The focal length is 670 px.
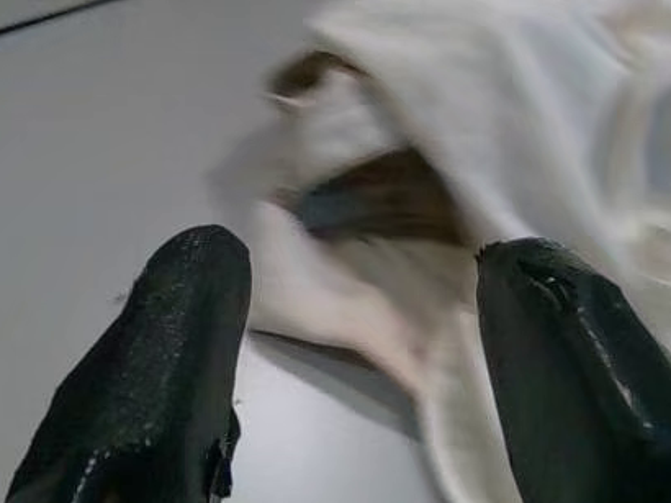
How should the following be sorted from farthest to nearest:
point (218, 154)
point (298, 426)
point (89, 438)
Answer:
point (218, 154) > point (298, 426) > point (89, 438)

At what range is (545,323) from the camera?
0.255 ft

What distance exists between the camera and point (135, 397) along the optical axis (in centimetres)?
6.3

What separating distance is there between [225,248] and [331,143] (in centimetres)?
19.7

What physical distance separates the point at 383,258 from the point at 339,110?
68 millimetres

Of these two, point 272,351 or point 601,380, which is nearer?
point 601,380

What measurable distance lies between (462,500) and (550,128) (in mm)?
141

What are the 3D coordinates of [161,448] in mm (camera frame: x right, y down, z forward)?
(-16, 18, 61)

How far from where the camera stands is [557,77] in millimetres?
272

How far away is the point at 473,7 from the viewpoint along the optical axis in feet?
0.945

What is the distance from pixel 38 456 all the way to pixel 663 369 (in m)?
0.061

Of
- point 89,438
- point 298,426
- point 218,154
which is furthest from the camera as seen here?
point 218,154

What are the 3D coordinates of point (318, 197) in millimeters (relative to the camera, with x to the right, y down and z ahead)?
(-8, -25, 305)

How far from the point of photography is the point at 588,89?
0.274 m

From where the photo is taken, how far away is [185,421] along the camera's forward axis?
0.064 m

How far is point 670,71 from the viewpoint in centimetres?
26.1

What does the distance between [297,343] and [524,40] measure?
6.25 inches

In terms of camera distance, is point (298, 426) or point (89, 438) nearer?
point (89, 438)

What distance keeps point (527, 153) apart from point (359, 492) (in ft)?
0.446

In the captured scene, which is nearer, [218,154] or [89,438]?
[89,438]

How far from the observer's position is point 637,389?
65 mm

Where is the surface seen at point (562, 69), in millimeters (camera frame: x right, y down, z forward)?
(94, -76, 274)

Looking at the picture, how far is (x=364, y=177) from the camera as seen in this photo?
30.2 cm
